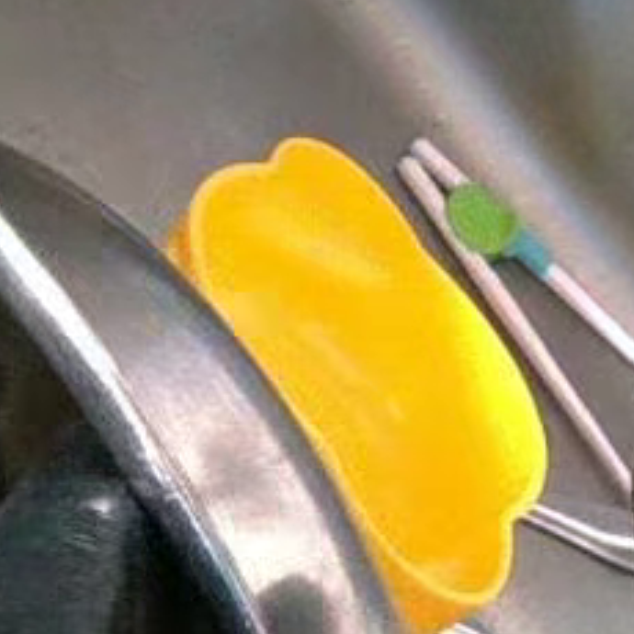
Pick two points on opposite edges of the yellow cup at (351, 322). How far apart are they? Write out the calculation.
Actual size ≈ 11.6 cm
Opposite edges: (253, 164), (508, 574)
Size in pixels = √((508 - 253)² + (574 - 164)²) = 483 px
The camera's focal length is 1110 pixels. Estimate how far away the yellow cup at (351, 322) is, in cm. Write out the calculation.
Distance from the camera = focal length · actual size / size in pixels = 1110 · 11.6 / 483 = 26.7 cm
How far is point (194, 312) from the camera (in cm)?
9.0
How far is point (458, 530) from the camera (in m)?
0.25
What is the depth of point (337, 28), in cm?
35.9
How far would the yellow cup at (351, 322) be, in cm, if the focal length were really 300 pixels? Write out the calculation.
Distance from the camera = focal length · actual size / size in pixels = 300 · 11.6 / 483 = 7.2 cm
